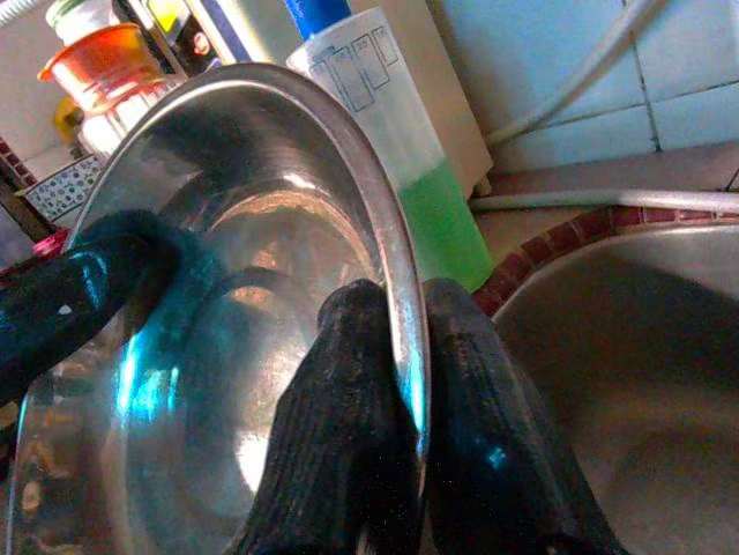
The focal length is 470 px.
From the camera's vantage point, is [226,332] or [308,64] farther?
[308,64]

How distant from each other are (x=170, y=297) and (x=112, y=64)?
25.2 cm

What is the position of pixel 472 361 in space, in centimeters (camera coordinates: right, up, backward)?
(1.4, -1.2, -6.4)

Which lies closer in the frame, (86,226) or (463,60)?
(86,226)

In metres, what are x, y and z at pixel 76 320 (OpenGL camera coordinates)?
(-0.101, -0.017, -0.156)

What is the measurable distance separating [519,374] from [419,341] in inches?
0.56

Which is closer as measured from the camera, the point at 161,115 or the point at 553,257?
the point at 161,115

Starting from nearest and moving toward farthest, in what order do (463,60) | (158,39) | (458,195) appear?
(458,195) → (158,39) → (463,60)

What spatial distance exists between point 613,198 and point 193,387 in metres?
0.270

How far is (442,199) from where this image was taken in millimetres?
275

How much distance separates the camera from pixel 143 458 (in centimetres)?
17.5

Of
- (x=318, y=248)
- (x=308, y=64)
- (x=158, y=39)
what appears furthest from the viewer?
(x=158, y=39)

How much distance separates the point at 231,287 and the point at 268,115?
6.9 centimetres

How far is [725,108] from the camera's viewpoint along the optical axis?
29.2cm

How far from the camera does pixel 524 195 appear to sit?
0.356 m

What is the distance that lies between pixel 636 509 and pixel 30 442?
327 mm

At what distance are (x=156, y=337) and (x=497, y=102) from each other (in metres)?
0.342

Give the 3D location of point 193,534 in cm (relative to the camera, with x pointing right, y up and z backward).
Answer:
(-6.0, -8.8, -15.3)

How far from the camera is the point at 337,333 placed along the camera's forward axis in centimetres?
7.0

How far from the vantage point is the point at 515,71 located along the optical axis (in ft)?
1.233

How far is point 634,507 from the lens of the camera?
29.0 centimetres

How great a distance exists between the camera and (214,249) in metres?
0.170

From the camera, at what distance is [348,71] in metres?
0.242
